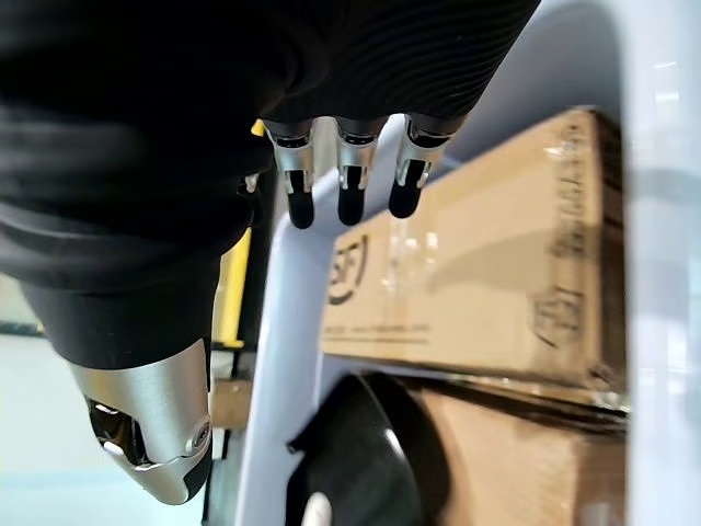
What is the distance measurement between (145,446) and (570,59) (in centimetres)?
28.0

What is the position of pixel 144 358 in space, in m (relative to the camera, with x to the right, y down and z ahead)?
(-0.036, 0.015, 0.066)

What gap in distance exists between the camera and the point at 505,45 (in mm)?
71

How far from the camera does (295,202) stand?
0.175 m

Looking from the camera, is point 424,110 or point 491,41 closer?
point 491,41

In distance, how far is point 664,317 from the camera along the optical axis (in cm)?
11.1

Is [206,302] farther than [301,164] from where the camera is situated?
No

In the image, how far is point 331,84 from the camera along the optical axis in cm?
7.3

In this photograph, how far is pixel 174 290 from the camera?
61 mm

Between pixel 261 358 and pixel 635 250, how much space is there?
373 mm

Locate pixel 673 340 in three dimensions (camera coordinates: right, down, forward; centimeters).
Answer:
(10.7, 1.9, 10.8)

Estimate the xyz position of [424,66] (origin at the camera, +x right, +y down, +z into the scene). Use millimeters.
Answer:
(19, -44, 71)

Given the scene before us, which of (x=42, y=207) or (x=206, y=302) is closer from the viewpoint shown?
(x=42, y=207)

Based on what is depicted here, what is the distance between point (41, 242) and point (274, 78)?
0.135 ft

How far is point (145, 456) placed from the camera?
8.1 centimetres

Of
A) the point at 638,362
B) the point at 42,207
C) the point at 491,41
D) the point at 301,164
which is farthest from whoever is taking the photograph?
the point at 301,164

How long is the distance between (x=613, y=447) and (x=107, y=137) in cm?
24.7

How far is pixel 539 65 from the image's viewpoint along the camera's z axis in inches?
8.50

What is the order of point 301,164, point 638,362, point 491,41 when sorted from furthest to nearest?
point 301,164, point 638,362, point 491,41

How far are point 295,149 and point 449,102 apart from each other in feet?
0.238

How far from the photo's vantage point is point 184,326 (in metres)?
0.067

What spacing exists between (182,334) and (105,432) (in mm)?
31

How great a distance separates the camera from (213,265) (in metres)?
0.064
